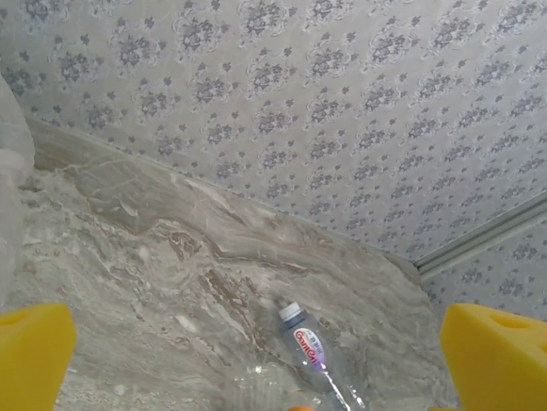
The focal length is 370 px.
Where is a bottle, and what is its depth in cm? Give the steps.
Position in the image: (320, 364)
Opposite edges: (303, 372), (336, 350)
Apparent size = √((336 - 303)² + (372 - 350)²) = 40 px
True size ≈ 6.1 cm
Distance from the camera = focal length × true size / apparent size = 370 × 6.1 / 40 = 56.4 cm
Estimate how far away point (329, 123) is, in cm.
61.4
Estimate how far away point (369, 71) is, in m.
0.544
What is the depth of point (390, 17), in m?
0.484
